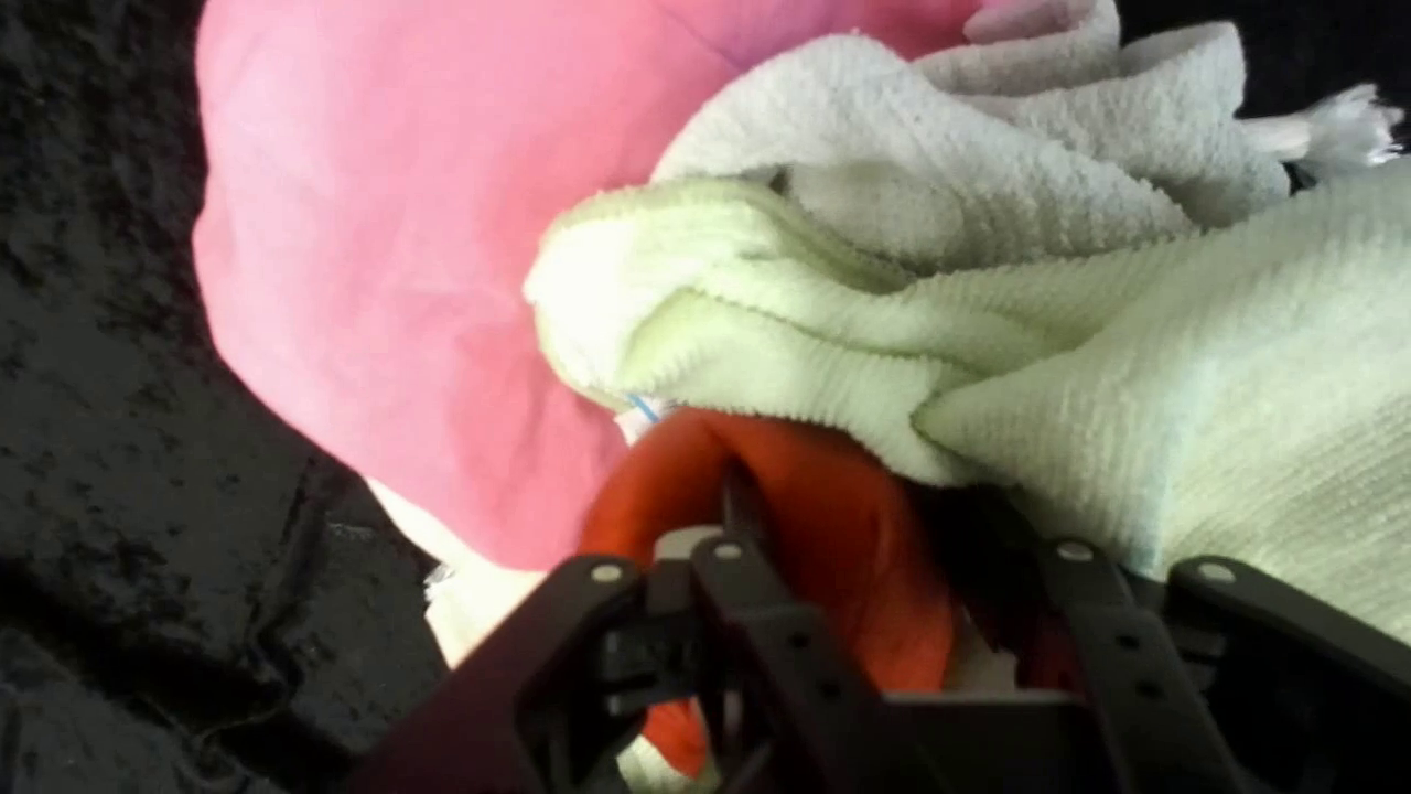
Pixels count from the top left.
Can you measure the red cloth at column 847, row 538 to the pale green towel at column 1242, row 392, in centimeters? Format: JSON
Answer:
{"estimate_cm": 6}
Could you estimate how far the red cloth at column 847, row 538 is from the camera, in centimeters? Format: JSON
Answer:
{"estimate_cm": 13}
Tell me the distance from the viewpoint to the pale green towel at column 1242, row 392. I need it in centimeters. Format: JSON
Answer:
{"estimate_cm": 12}
